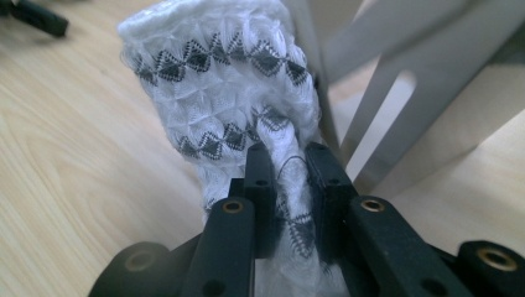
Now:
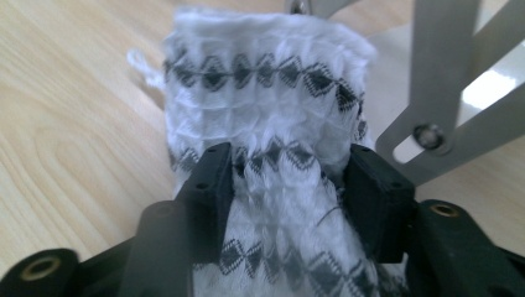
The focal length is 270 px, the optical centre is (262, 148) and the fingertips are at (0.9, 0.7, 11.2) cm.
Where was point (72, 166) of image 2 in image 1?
[115, 219]
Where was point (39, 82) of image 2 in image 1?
[88, 159]
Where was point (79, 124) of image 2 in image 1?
[118, 188]
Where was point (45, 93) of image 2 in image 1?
[93, 167]
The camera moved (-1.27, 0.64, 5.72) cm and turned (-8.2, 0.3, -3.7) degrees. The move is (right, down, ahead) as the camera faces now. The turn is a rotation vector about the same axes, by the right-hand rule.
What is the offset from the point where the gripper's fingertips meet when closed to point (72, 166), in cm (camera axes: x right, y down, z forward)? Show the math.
Same point in image 1: (115, 219)
Lens distortion: small
Without the rotation = (115, 219) rotated by (8.2, -0.3, 3.7) degrees = (114, 170)
Parallax in x = 114 - 72 = 42 px
Pixels from centre = 114 - 262 = -148 px
Depth = (focal length · move right - pixels from centre · move ahead) / parallax = (270 · (-1.27) - (-148) · 5.72) / 42 = (-342.9 - (-846.56)) / 42 = 503.66 / 42 = 12.0 cm
Right of the camera = (x - centre x) · depth / focal length = (72 - 262) · 12.0 / 270 = -8.4 cm
Down from the camera = (y - centre y) · depth / focal length = (166 - 148) · 12.0 / 270 = 0.8 cm
From the fingertips = (right, down, depth) - fingertips = (-8.4, 0.8, 12.0) - (0.9, 0.7, 11.2) = (-9.3, 0.1, 0.8) cm
Between the fingers? no
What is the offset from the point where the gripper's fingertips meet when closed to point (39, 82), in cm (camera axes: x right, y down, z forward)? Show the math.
Same point in image 1: (88, 159)
Lens distortion: small
Without the rotation = (88, 159) rotated by (8.2, -0.3, 3.7) degrees = (86, 109)
Parallax in x = 86 - 39 = 47 px
Pixels from centre = 86 - 262 = -176 px
Depth = (focal length · move right - pixels from centre · move ahead) / parallax = (270 · (-1.27) - (-176) · 5.72) / 47 = (-342.9 - (-1006.72)) / 47 = 663.82 / 47 = 14.1 cm
Right of the camera ≈ -11.8 cm
Down from the camera ≈ -3.5 cm
From the fingertips = (right, down, depth) - fingertips = (-11.8, -3.5, 14.1) - (0.9, 0.7, 11.2) = (-12.7, -4.2, 2.9) cm
Between the fingers? no
